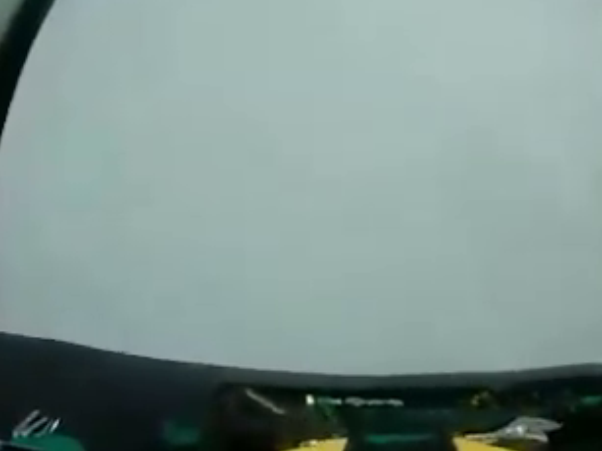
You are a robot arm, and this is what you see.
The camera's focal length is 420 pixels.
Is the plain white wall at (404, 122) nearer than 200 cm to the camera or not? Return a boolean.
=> True
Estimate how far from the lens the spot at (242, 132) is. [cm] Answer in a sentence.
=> It's 64.9 cm away.
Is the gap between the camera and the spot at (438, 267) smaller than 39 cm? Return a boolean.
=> False
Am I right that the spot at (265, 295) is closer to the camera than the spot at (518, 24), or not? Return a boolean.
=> True
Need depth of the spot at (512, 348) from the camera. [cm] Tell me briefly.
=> Estimated at 66.1 cm.
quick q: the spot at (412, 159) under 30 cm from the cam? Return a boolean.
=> False
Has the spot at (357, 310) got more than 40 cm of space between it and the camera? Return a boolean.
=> True
